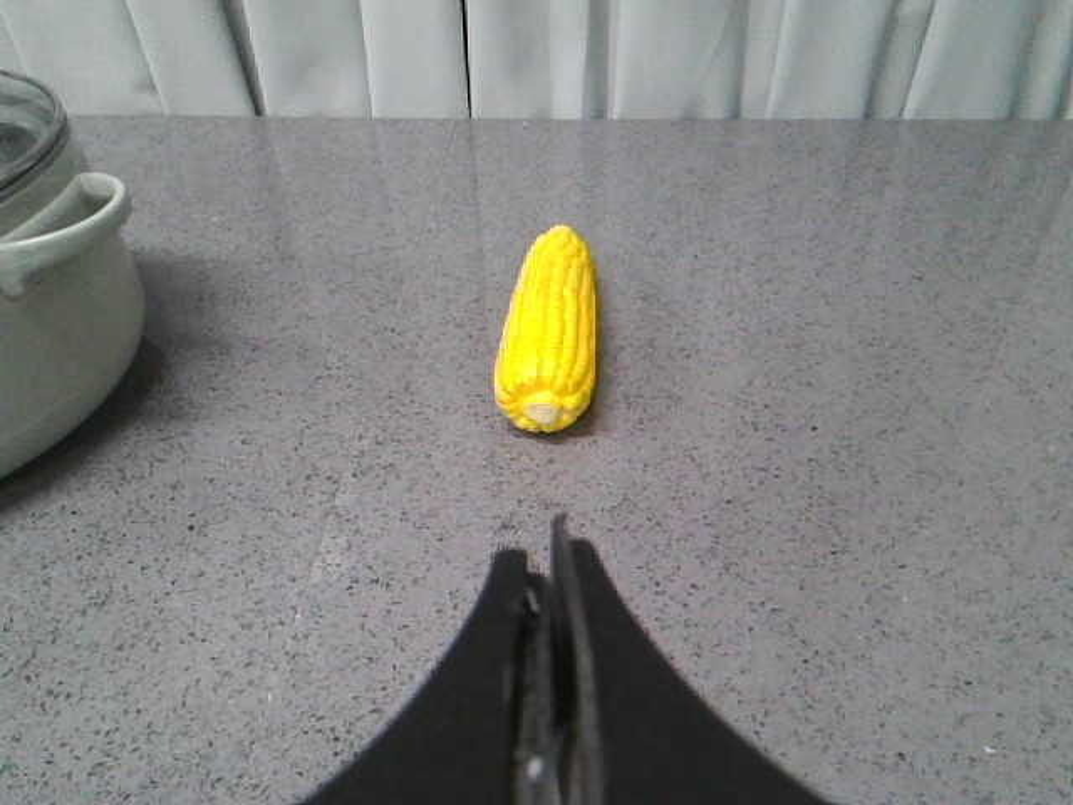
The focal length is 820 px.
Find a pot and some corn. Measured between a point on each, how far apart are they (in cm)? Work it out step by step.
Pot: pixel (72, 297), depth ≈ 38.2 cm
Corn: pixel (545, 364), depth ≈ 40.4 cm
Gap in the image plane ≈ 21.9 cm
Depth gap = 40.4 - 38.2 = 2.2 cm
Total distance = √(gap in the image plane² + depth gap²) = √(21.9² + 2.2²) = 22.0 cm
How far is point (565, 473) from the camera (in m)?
0.40
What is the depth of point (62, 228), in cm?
37.3
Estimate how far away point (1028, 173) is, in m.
0.65
